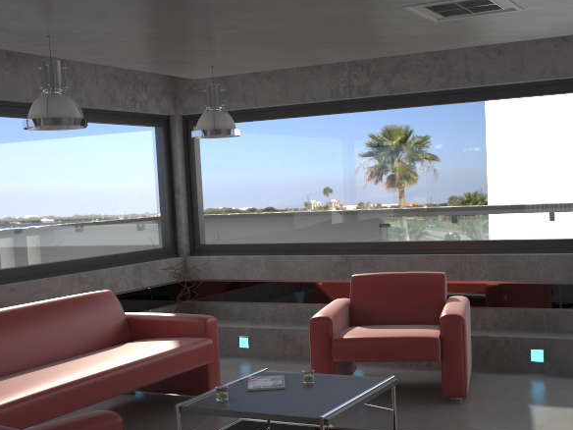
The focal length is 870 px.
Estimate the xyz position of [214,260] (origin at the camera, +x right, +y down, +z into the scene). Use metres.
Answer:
(-0.75, 0.48, 9.12)

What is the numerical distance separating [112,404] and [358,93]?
361cm

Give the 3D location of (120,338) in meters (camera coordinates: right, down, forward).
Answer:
(-1.33, 0.99, 6.98)

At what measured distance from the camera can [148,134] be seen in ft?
29.8

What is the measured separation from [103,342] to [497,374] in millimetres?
3242

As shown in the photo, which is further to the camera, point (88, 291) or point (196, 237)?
point (196, 237)

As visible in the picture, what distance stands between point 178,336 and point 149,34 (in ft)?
8.09

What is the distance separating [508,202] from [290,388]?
11.2ft

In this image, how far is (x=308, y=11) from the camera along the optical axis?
5042mm

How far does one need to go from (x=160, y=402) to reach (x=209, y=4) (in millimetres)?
3418

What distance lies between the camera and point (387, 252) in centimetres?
830

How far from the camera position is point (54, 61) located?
546 cm

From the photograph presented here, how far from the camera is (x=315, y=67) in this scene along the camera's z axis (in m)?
8.44

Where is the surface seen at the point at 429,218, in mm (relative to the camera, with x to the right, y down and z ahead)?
(1346, 33, 8156)

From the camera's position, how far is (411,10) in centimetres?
510

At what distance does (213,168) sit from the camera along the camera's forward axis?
929 cm

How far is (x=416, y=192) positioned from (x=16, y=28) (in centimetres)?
418

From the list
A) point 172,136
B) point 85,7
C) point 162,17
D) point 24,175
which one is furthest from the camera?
point 172,136

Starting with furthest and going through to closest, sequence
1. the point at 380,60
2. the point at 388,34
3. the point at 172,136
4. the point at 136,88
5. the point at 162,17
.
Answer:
the point at 172,136, the point at 136,88, the point at 380,60, the point at 388,34, the point at 162,17

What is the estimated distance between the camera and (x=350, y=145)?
335 inches

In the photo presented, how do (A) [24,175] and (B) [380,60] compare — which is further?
(B) [380,60]

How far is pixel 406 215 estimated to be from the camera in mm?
8265

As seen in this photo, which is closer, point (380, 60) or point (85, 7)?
point (85, 7)
